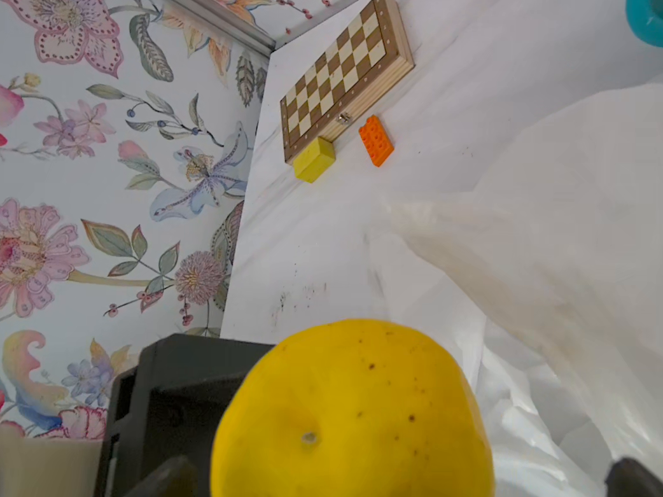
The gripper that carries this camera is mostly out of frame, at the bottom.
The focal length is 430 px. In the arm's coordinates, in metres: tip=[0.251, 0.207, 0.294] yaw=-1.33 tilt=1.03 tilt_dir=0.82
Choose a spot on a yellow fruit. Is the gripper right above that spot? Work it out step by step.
Yellow fruit: at (354, 483)
Spot straight below the gripper: (391, 483)
Error right in the picture ≈ -0.003 m
Error up in the picture ≈ 0.001 m
Picture right, in the arm's axes = (cos(yaw), sin(yaw)) = (cos(-1.33), sin(-1.33)) = (0.238, -0.971)
Picture up, in the arm's axes = (-sin(yaw), cos(yaw)) = (0.971, 0.238)
Move = error right × picture right + error up × picture up = -0.003 × (0.238, -0.971) + 0.001 × (0.971, 0.238) = (0.000, 0.003) m
Target = tip + move = (0.251, 0.207) + (0.000, 0.003) = (0.251, 0.210) m
Distance to move = √(0.000² + 0.003²) = 0.003 m
Lined up (within 0.02 m)? 0.003 < 0.02, so yes
